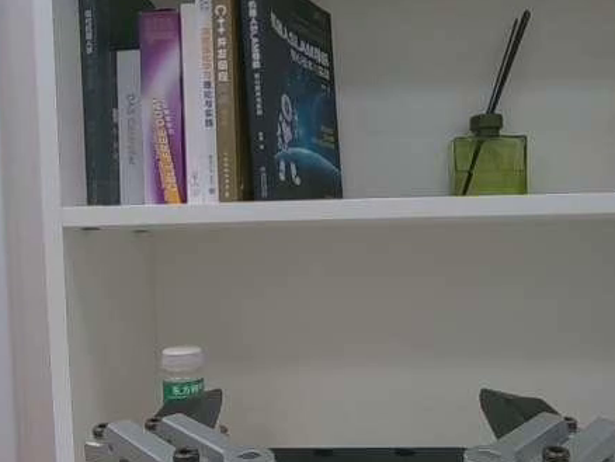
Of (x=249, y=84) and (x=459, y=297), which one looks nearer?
(x=249, y=84)

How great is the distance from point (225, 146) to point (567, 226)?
45.7 centimetres

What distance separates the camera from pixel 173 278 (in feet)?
2.46

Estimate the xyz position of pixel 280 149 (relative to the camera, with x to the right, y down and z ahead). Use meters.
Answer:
(-0.028, -0.082, 0.572)

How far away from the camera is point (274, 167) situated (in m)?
0.56

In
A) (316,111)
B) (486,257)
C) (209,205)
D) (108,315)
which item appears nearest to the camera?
(209,205)

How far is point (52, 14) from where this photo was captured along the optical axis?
1.714 feet

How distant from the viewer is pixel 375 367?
726mm

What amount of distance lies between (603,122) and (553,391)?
0.36m

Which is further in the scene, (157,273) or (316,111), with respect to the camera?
(157,273)

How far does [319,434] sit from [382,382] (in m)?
0.11

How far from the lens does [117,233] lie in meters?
0.64

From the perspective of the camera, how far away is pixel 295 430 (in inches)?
28.78

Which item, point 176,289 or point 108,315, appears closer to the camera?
point 108,315

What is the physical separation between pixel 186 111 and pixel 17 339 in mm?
436

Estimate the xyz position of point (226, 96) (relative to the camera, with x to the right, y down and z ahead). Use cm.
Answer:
(-7.8, -12.9, 54.8)

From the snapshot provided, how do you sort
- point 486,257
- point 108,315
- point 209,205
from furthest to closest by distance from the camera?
1. point 486,257
2. point 108,315
3. point 209,205

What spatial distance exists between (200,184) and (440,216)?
0.790 feet

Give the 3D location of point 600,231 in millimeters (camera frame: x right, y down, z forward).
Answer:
(382, 0, 709)

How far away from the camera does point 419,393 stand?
72.1cm

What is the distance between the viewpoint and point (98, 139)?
1.892 feet

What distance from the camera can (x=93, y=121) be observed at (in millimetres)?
573

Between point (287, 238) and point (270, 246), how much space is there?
0.083 feet
